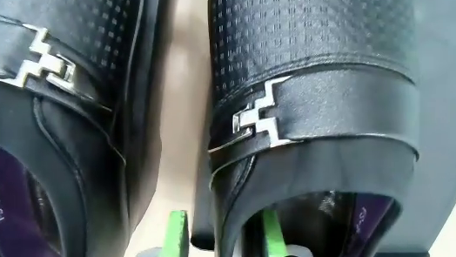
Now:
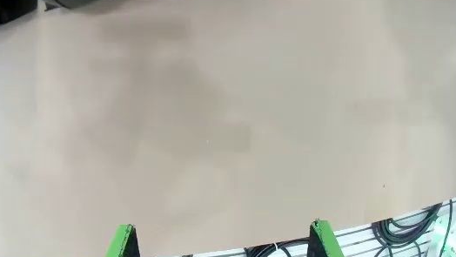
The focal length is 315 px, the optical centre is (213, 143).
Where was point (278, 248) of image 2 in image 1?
out of view
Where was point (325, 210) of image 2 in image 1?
out of view
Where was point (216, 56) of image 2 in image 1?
out of view
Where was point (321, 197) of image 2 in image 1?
out of view
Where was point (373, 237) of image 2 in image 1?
out of view
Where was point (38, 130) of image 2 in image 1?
out of view
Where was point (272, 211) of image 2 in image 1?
out of view
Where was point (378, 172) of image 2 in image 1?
out of view
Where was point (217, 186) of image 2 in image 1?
out of view
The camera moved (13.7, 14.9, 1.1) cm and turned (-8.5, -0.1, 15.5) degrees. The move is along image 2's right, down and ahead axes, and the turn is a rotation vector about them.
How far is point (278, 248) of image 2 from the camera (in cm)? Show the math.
Match in image 1: out of view, so can't triangulate
Depth ≈ 53.3 cm
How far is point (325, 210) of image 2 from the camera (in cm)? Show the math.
Match in image 1: out of view, so can't triangulate
Depth ≈ 35.5 cm
